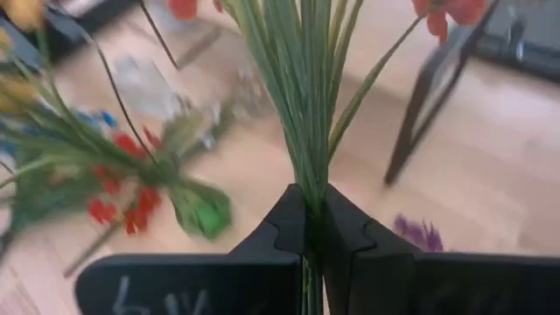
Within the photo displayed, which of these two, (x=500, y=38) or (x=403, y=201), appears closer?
(x=403, y=201)

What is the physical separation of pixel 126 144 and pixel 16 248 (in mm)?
189

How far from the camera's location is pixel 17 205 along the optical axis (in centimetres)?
39.0

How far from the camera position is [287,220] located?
76 mm

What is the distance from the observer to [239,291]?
0.03m

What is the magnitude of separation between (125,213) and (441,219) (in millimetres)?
387

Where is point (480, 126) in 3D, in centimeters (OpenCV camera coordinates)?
(26.1, -4.0, 36.1)

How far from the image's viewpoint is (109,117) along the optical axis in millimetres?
460

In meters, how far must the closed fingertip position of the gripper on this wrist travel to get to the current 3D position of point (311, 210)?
0.02

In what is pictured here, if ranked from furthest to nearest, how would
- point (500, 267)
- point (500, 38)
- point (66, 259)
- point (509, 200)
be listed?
point (500, 38) > point (66, 259) > point (509, 200) > point (500, 267)

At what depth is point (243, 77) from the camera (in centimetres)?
46.8

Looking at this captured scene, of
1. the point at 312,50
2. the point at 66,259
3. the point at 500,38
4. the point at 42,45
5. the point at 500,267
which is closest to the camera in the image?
the point at 500,267

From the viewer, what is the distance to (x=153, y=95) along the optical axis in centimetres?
47.3

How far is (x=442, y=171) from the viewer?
0.34 m

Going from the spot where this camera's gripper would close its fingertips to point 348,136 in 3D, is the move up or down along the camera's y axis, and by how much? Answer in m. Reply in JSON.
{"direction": "up", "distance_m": 0.046}

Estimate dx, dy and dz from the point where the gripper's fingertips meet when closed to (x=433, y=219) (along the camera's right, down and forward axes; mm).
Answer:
(161, 51, 203)

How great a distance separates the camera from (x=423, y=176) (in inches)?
13.32

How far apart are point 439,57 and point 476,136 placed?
20.7 cm

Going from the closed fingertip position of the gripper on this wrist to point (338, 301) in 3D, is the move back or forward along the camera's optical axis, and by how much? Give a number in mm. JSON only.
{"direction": "back", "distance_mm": 39}

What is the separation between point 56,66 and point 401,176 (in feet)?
2.16

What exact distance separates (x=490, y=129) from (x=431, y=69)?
0.741 ft

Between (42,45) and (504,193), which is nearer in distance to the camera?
(504,193)

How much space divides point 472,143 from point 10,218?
2.061 ft

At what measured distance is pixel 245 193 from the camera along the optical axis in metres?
0.36

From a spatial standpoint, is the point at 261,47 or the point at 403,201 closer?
the point at 261,47

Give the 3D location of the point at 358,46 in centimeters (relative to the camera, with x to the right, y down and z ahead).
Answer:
(13.0, -18.4, 46.6)

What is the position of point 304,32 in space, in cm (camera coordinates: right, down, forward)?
(0.7, -3.9, 8.7)
